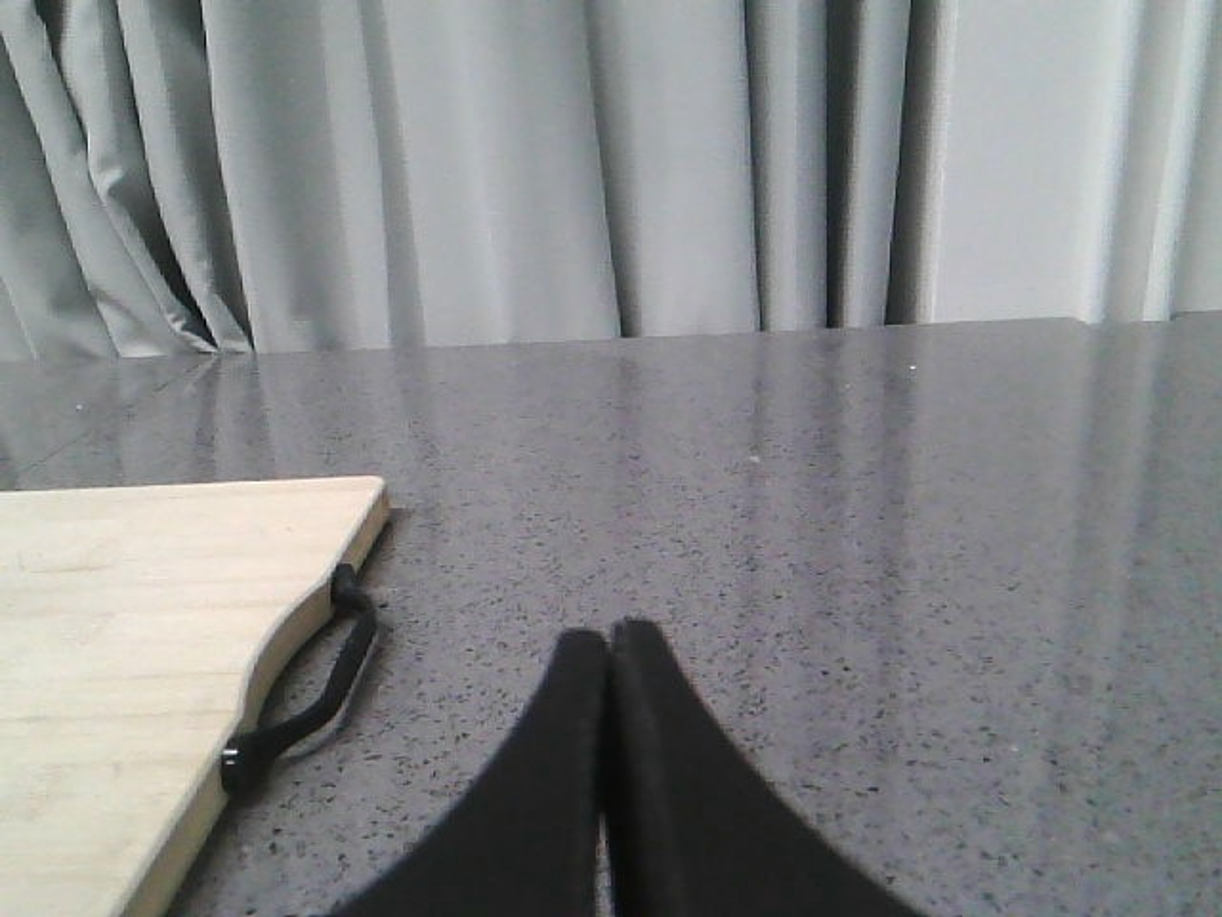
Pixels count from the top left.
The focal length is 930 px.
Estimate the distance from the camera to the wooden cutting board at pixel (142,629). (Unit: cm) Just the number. 30.9
